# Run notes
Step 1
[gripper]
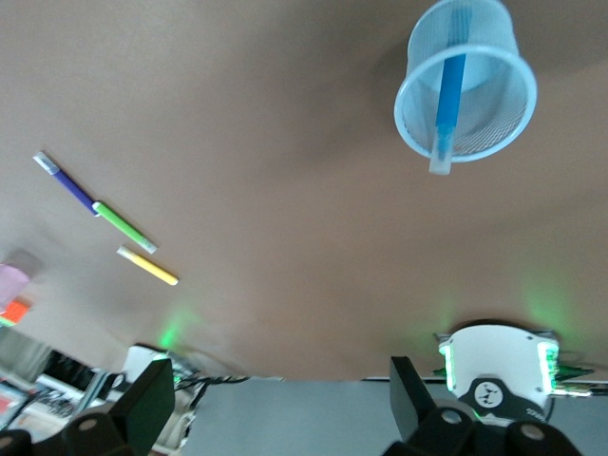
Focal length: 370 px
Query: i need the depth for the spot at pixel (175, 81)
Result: 40.4 cm
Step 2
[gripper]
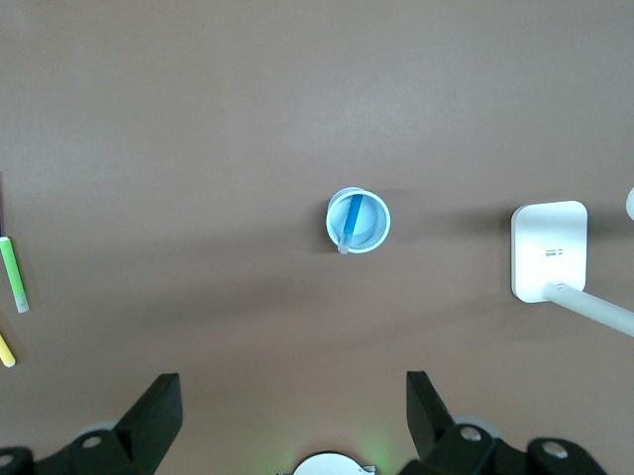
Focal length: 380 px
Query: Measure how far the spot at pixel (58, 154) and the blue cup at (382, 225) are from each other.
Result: 53.1 cm
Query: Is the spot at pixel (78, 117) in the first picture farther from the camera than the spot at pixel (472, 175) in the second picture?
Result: No
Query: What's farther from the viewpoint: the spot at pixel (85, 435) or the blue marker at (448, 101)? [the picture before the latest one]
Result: The blue marker at (448, 101)
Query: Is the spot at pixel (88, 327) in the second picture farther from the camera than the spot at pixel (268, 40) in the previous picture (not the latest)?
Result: Yes
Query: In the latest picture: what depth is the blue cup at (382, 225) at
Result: 56.3 cm
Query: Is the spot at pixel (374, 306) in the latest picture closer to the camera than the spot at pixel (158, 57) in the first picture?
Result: No
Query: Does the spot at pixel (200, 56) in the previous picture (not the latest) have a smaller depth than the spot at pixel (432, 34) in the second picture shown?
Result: Yes
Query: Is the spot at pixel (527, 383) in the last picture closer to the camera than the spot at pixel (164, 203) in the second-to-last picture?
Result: No
